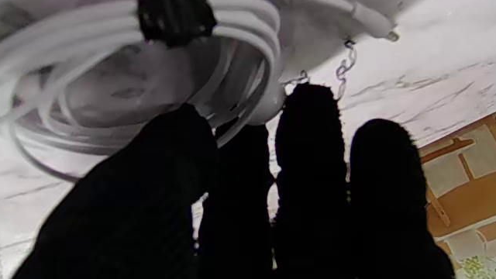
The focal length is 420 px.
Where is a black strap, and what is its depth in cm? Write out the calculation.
Location: (175, 15)
Endpoints: (138, 20), (208, 2)
Apparent size = √((208 - 138)² + (20 - 2)²) = 72 px
True size ≈ 1.2 cm
Depth = focal length × true size / apparent size = 420 × 1.2 / 72 = 7.0 cm
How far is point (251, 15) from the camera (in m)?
0.084
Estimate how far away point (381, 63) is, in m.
0.152
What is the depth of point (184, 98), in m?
0.106
